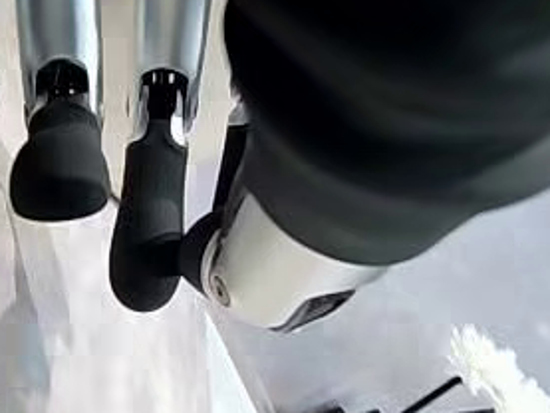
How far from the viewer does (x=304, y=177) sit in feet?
0.229

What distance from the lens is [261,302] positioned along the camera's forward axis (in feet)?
0.329

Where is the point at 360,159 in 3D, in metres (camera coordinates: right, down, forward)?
(0.008, -0.004, 0.064)

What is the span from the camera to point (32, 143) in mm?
125

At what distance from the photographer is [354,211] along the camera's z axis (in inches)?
2.85

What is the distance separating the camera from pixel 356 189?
0.222ft

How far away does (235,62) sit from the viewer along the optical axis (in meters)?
0.067

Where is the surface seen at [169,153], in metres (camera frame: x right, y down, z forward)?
(-0.024, -0.012, 0.141)

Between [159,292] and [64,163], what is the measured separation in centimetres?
3.5

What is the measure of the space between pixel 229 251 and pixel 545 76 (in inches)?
2.21

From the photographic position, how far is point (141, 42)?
0.430ft

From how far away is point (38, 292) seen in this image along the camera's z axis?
0.138 metres

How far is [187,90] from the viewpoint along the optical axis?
141 mm

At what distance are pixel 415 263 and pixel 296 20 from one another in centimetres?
39.9

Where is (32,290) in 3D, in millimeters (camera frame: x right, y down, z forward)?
(-56, 20, 134)
